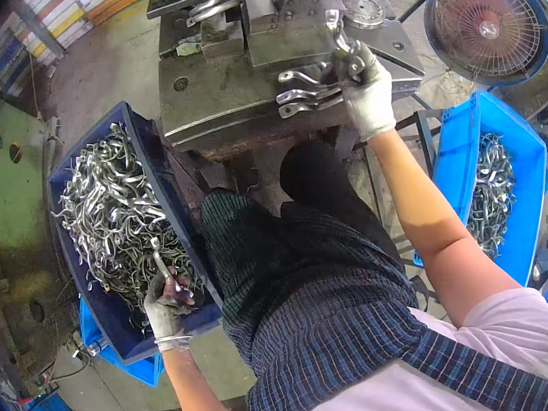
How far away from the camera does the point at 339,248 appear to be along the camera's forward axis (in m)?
0.447

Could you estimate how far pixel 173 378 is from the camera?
0.971 feet

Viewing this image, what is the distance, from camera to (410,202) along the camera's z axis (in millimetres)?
289

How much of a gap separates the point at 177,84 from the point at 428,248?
0.432 meters

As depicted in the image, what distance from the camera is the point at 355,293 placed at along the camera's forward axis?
0.352m

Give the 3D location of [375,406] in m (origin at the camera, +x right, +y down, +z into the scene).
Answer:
(0.069, 0.163, 0.145)

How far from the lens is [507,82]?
55.4 cm

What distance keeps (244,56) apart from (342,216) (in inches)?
15.03

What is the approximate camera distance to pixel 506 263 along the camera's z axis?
1.585 ft

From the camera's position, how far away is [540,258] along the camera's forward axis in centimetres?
101.5

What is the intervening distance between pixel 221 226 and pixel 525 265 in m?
0.804

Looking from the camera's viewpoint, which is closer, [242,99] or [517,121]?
[242,99]

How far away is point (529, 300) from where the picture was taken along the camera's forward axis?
0.129 meters

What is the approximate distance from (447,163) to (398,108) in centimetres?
79.0

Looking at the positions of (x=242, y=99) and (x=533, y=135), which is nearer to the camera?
(x=242, y=99)

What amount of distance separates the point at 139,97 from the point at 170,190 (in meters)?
0.792

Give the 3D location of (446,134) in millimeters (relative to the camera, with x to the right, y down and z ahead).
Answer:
(451, -200, 549)

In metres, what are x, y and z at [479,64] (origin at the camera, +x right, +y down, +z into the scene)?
(0.653, -0.506, 0.550)

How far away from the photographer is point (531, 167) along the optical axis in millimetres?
458

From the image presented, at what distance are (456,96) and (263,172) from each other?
1143 mm
